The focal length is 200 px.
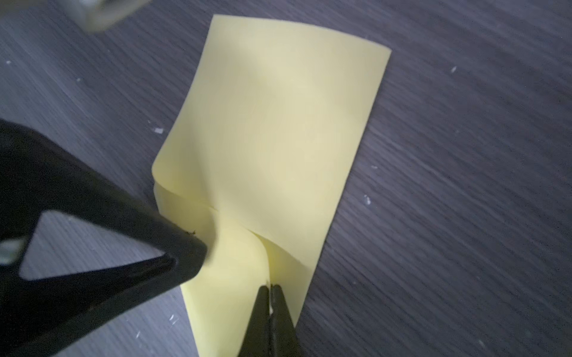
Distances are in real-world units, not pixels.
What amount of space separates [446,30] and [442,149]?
0.180 feet

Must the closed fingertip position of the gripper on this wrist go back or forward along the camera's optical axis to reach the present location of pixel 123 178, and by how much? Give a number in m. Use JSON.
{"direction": "forward", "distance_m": 0.024}

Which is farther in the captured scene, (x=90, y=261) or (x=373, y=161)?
(x=90, y=261)

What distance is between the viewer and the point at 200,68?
0.382ft

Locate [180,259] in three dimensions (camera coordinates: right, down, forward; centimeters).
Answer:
(-4.2, 3.4, 9.0)

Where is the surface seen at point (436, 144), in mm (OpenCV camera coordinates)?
(74, -15, 92)

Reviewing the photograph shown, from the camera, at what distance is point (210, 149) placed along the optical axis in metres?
0.11

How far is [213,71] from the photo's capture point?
0.376 feet

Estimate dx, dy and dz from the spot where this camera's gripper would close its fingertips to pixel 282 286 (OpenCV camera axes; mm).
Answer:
(5, -2, 2)

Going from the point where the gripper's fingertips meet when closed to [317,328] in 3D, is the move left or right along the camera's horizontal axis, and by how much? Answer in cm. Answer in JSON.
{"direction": "right", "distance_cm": 2.1}

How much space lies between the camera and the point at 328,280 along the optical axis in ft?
0.31

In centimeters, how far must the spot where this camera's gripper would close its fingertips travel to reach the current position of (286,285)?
0.8

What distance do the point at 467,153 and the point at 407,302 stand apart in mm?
68

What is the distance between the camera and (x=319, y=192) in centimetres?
9.8

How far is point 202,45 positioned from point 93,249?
129mm

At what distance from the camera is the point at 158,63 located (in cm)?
12.2

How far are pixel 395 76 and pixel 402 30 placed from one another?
0.02m

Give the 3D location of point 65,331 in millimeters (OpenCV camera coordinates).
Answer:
(-67, 46, 64)

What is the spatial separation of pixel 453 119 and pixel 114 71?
0.19 meters

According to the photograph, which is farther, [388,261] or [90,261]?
[90,261]

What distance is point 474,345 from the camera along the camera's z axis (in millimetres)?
82

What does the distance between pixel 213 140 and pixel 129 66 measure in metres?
0.08

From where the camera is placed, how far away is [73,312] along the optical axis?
0.07 meters

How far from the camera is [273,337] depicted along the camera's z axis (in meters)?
0.08

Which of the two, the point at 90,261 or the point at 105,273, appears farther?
the point at 90,261
